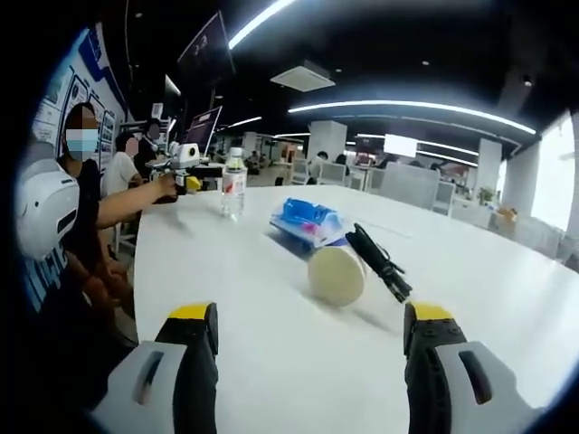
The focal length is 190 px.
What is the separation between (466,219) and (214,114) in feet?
11.751

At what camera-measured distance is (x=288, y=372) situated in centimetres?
12.6

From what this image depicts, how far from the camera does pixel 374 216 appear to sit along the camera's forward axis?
2.128 feet

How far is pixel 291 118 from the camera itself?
16.117ft

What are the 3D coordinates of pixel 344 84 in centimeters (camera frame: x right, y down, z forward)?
(76.6, -287.1, 327.7)

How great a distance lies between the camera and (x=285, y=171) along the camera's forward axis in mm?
4867

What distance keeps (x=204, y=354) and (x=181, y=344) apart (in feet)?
0.037

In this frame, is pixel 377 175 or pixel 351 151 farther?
pixel 351 151

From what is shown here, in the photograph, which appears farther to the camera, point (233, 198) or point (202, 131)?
point (202, 131)

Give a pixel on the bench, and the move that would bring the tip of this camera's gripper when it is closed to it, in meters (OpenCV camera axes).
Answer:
(272, 362), offset (-0.043, 0.071, 0.006)

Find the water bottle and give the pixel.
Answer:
(234,182)

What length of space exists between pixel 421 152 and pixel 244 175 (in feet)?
18.320

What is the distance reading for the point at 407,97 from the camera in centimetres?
308.1

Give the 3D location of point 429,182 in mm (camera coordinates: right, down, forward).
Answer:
(905, -281, 1208)

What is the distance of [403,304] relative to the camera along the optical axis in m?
0.222

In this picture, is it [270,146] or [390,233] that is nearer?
[390,233]

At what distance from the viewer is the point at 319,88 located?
11.792ft

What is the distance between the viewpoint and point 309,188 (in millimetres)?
1065

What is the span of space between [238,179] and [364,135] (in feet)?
17.438
